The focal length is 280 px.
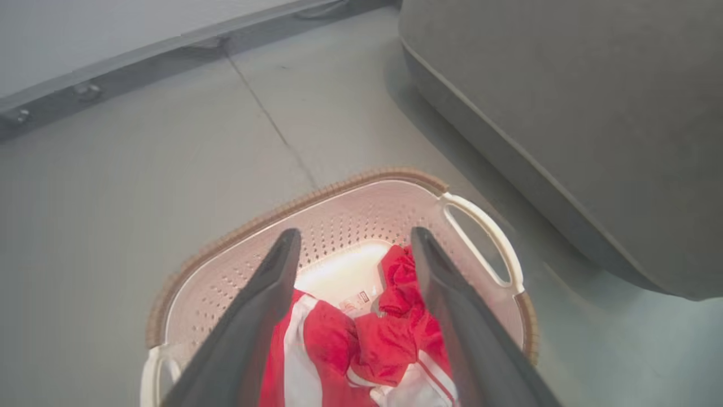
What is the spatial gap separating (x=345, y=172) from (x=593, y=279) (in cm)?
44.5

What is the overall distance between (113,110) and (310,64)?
0.360 meters

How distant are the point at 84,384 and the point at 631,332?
718 mm

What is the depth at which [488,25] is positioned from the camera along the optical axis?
0.975 feet

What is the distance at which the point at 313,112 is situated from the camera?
508mm

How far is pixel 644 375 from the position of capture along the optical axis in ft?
1.125

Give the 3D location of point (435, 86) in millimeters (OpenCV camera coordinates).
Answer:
(105, -187, 397)

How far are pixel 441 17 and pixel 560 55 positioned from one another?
0.149m

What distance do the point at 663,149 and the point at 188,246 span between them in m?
0.542

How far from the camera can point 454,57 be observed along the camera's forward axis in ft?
1.141

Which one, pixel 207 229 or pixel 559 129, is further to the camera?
pixel 207 229

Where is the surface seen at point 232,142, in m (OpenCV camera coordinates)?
(-0.216, -0.122, 0.456)

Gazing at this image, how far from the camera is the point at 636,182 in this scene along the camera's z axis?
0.261m

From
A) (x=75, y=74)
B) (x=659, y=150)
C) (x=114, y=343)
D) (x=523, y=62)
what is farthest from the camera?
(x=75, y=74)

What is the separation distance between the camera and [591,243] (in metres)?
0.330

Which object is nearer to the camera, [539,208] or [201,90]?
[539,208]

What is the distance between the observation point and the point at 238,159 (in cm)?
44.6

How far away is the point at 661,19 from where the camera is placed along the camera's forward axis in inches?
7.89

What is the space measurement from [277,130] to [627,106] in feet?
1.511

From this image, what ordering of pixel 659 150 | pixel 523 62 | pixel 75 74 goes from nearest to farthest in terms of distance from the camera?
1. pixel 659 150
2. pixel 523 62
3. pixel 75 74

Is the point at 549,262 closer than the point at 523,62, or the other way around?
the point at 523,62

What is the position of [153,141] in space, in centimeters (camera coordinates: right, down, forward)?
(-33.8, -12.1, 43.6)

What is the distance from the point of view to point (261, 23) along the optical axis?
1.931ft
